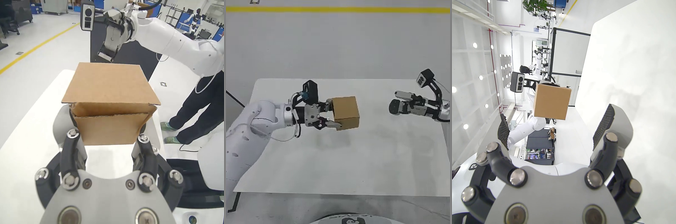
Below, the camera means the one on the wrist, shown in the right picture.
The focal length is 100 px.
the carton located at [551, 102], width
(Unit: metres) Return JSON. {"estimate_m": 0.086}
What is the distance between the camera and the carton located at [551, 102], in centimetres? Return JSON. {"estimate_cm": 25.2}
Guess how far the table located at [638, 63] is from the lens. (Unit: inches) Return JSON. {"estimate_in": 12.4}
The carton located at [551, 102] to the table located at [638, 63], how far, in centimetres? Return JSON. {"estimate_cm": 31.2}
